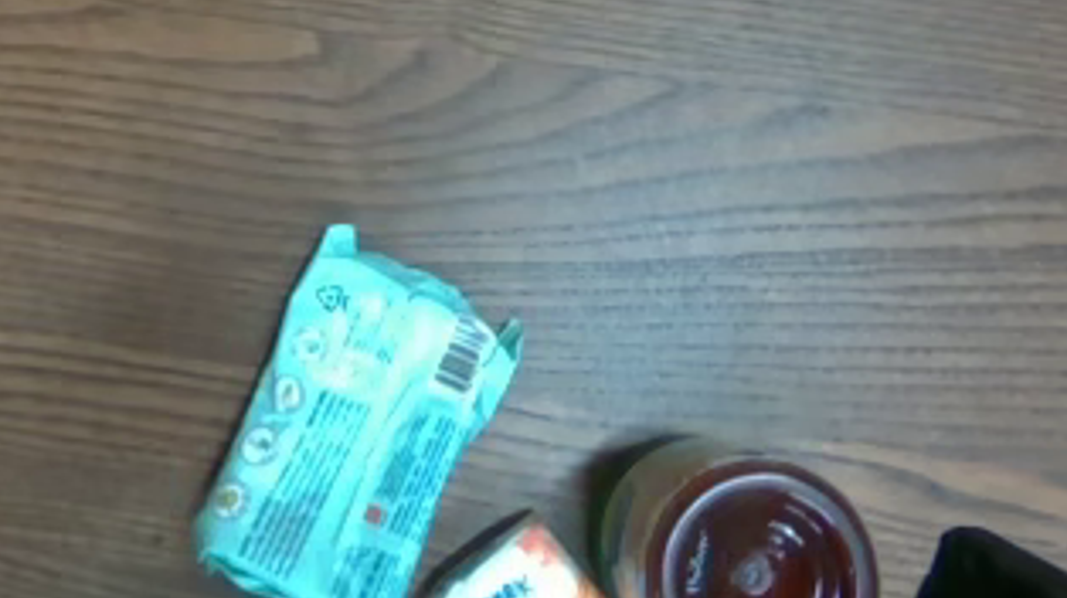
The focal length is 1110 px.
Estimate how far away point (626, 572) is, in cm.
32.6
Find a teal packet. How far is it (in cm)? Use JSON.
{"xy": [382, 382], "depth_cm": 36.5}
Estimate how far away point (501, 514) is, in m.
0.378
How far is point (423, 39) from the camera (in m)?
0.406
